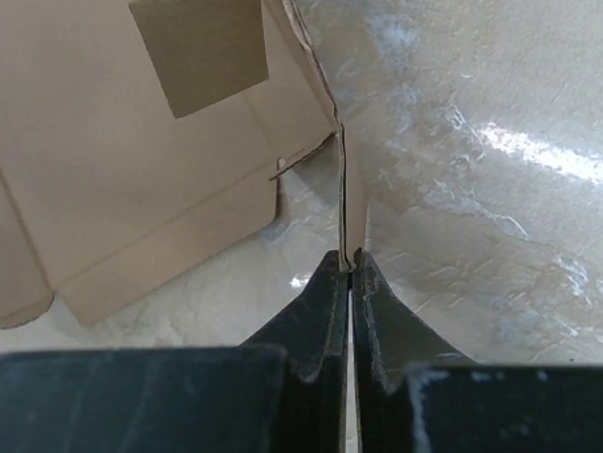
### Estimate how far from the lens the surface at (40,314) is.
29 centimeters

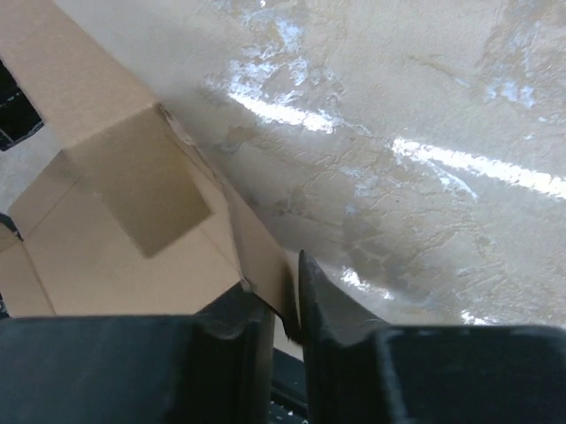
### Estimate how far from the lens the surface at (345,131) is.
25 centimeters

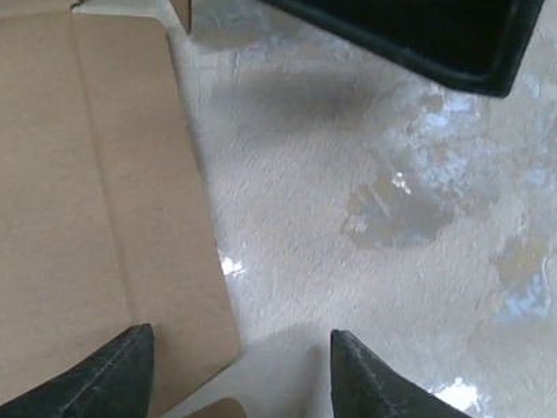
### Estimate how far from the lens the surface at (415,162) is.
18 centimeters

